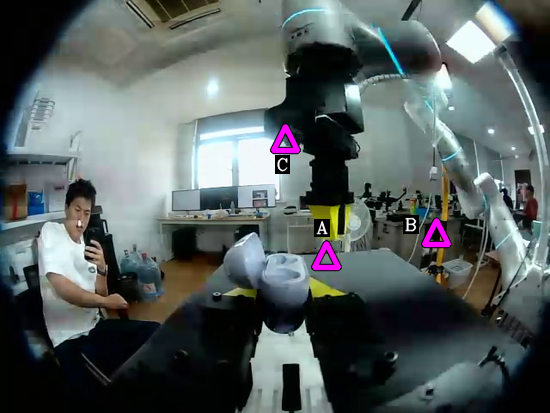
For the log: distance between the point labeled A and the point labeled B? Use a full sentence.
The Euclidean distance from the point labeled A to the point labeled B measures 1.614 m.
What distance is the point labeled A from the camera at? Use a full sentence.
From the viewpoint of this photo, the point labeled A is 0.704 m away.
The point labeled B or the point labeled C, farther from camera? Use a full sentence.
In this photo, of the point labeled B and the point labeled C, the more distant one is the point labeled B.
